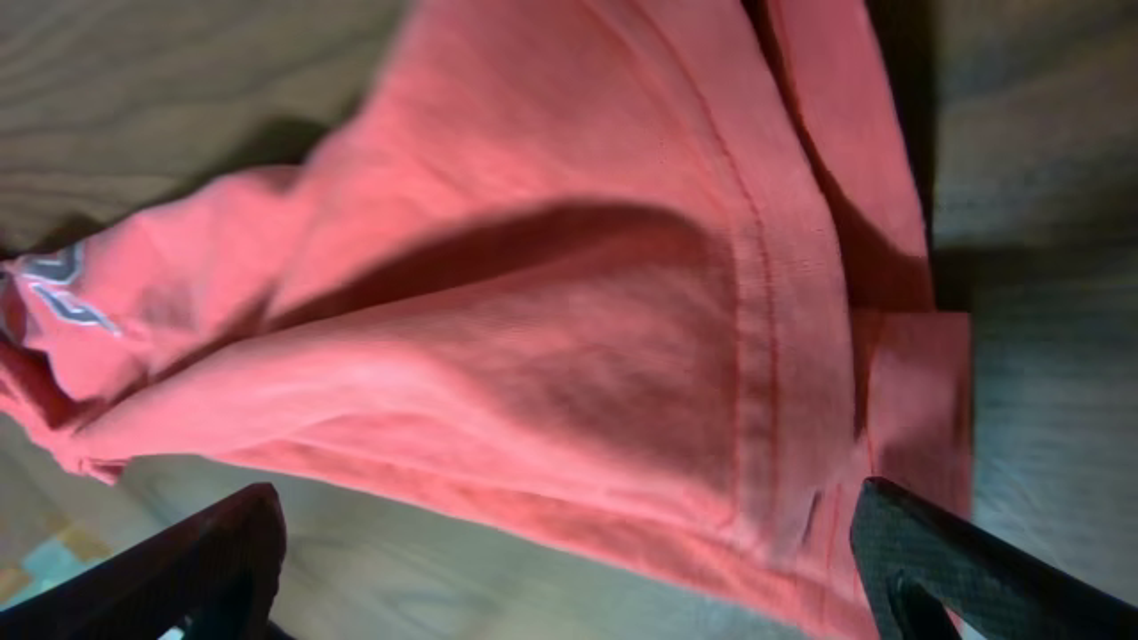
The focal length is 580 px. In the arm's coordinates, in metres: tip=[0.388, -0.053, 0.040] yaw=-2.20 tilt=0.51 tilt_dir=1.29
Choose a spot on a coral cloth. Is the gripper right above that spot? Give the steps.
Coral cloth: at (555, 320)
Spot straight below the gripper: (621, 434)
Error right in the picture ≈ -0.018 m
Error up in the picture ≈ 0.016 m
Picture right, in the arm's axes = (cos(yaw), sin(yaw)) = (cos(-2.20), sin(-2.20)) = (-0.589, -0.808)
Picture up, in the arm's axes = (-sin(yaw), cos(yaw)) = (0.808, -0.589)
Move = error right × picture right + error up × picture up = -0.018 × (-0.589, -0.808) + 0.016 × (0.808, -0.589) = (0.024, 0.005) m
Goal = tip + move = (0.388, -0.053) + (0.024, 0.005) = (0.412, -0.048) m
Length of the move = √(0.024² + 0.005²) = 0.025 m
Lined up (within 0.02 m)? 0.025 ≥ 0.02, so no
